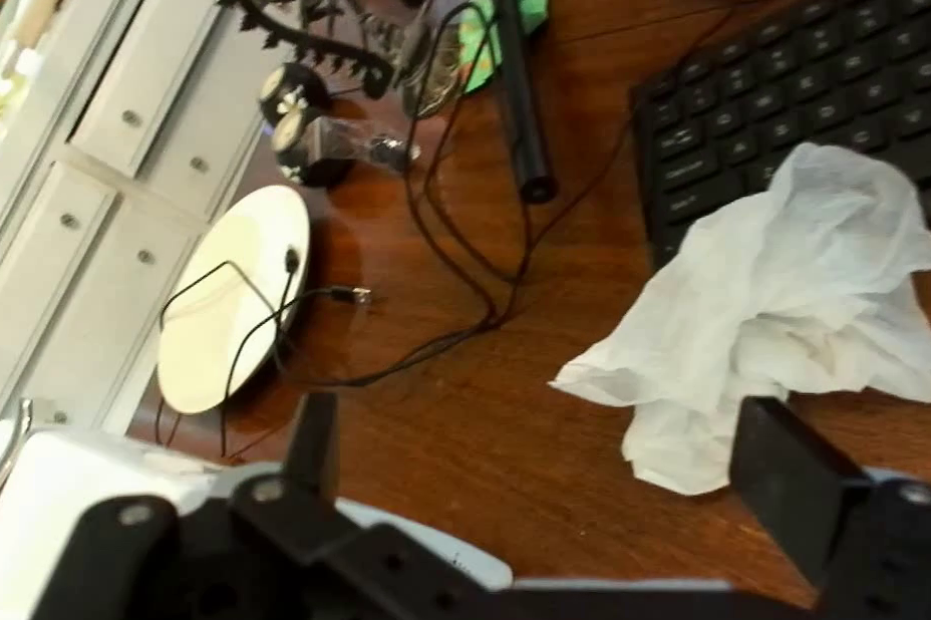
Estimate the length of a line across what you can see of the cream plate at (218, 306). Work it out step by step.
True size ≈ 21.9 cm
Opposite edges: (176, 412), (294, 189)
Apparent size = sqrt((294 - 176)^2 + (412 - 189)^2) = 252 px
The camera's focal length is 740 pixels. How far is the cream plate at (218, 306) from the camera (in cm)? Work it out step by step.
Depth = focal length * true size / apparent size = 740 * 21.9 / 252 = 64.3 cm
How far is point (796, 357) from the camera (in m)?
0.290
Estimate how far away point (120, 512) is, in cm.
10.6
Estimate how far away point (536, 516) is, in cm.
37.5
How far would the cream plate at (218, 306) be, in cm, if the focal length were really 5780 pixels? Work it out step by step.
Depth = focal length * true size / apparent size = 5780 * 21.9 / 252 = 502.3 cm
